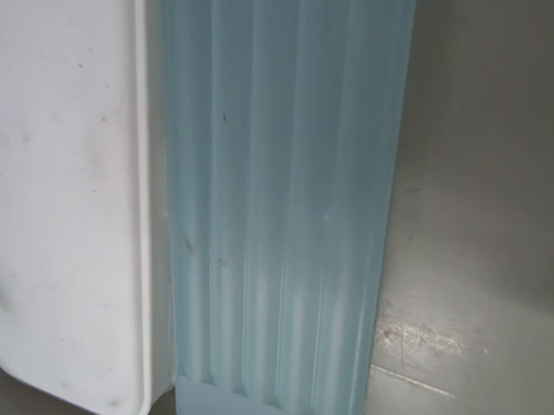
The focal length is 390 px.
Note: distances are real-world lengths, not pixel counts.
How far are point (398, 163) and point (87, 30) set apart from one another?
104 mm

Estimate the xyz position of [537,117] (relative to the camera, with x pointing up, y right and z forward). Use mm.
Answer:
(24, 75, 116)

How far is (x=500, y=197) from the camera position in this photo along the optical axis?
124mm

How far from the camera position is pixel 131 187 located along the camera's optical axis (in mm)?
121

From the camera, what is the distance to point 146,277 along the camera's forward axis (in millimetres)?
132

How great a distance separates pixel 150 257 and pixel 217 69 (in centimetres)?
6.2

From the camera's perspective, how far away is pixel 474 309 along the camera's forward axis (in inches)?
5.27

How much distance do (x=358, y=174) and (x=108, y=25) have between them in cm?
8.3

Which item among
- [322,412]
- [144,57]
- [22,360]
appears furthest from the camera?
[22,360]

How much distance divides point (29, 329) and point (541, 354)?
19.1 cm

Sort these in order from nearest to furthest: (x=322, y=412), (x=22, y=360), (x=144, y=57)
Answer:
(x=144, y=57) → (x=322, y=412) → (x=22, y=360)

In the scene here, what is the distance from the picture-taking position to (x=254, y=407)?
14.7 cm

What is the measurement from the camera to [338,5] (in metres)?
0.106

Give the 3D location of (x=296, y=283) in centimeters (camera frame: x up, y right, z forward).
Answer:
(-2.3, 0.6, 12.8)

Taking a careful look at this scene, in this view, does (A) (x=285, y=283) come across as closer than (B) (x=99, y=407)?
Yes

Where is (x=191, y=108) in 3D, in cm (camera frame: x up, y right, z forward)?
(2.9, -2.7, 12.0)

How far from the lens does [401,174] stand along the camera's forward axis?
131 mm

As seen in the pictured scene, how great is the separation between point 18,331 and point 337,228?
0.139 metres

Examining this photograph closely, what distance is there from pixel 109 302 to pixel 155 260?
2.4 centimetres

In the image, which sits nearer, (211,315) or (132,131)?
(132,131)

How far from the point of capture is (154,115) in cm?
11.9

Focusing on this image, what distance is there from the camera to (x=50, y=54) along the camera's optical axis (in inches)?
4.59

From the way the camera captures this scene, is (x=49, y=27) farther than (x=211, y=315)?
No
